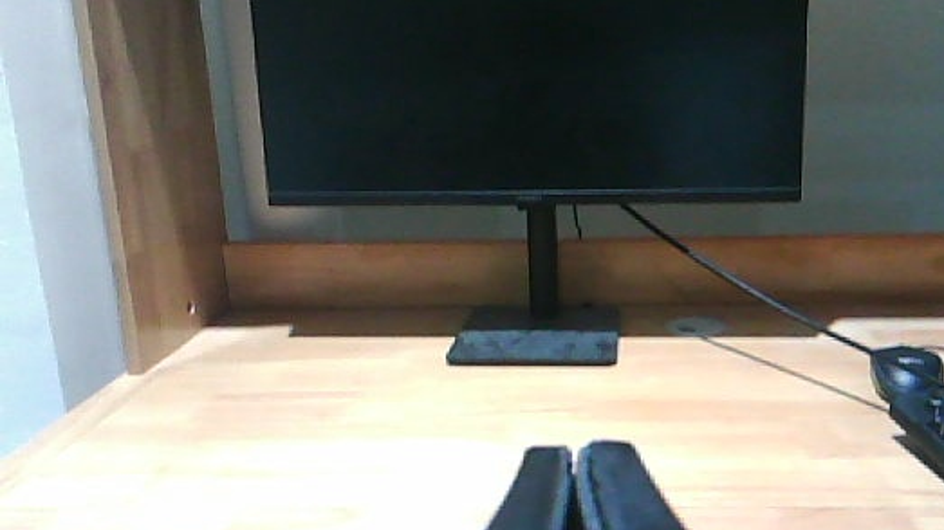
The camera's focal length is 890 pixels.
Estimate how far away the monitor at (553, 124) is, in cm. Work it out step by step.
Actual size ≈ 52.8 cm
Endpoints: (260, 124), (804, 124)
Size in the image = 804 - 260 = 544 px
Distance = focal length × actual size / size in the image = 890 × 52.8 / 544 = 86.4 cm
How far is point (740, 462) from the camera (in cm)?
67.6
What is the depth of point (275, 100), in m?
0.874
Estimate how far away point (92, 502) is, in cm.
63.9
